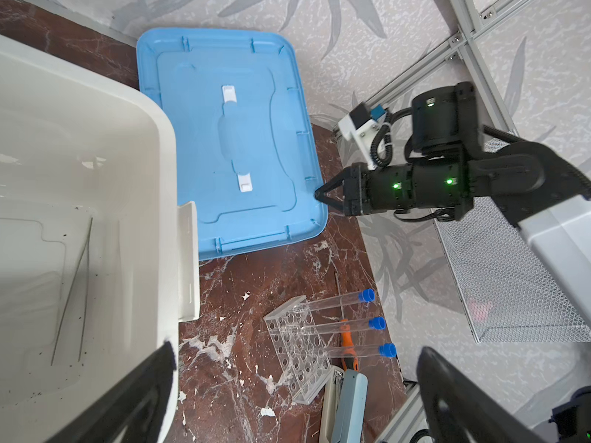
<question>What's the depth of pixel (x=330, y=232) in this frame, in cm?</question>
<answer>60.7cm</answer>
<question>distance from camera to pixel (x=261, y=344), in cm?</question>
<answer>39.3cm</answer>
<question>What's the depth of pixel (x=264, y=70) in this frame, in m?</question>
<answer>0.427m</answer>
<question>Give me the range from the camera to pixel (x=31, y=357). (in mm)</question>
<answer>228mm</answer>
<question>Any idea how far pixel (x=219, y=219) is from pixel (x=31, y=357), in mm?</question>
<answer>222mm</answer>
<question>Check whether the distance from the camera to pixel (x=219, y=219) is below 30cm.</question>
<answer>No</answer>
